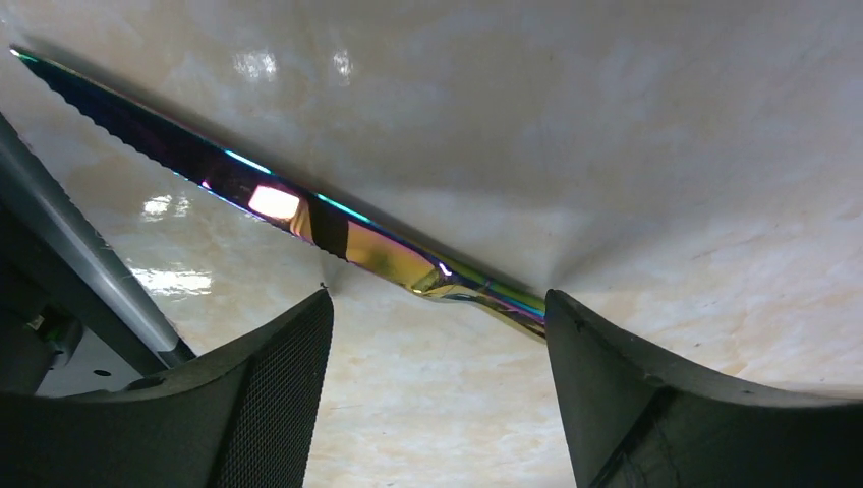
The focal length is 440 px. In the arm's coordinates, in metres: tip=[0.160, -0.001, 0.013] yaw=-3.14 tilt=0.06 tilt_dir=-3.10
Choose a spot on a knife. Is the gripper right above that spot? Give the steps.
Knife: at (405, 259)
Going straight down, the gripper lands at: (438, 294)
Gap right in the picture ≈ -0.011 m
Gap up in the picture ≈ 0.019 m
Picture right, in the arm's axes = (cos(yaw), sin(yaw)) = (cos(-3.14), sin(-3.14)) = (-1.000, -0.002)
Picture up, in the arm's axes = (-sin(yaw), cos(yaw)) = (0.002, -1.000)
Move = gap right × picture right + gap up × picture up = -0.011 × (-1.000, -0.002) + 0.019 × (0.002, -1.000) = (0.011, -0.019) m
Target = tip + move = (0.160, -0.001) + (0.011, -0.019) = (0.171, -0.020) m
Distance to move = √(0.011² + (-0.019)²) = 0.022 m
Lined up (within 0.02 m)? 0.022 ≥ 0.02, so no
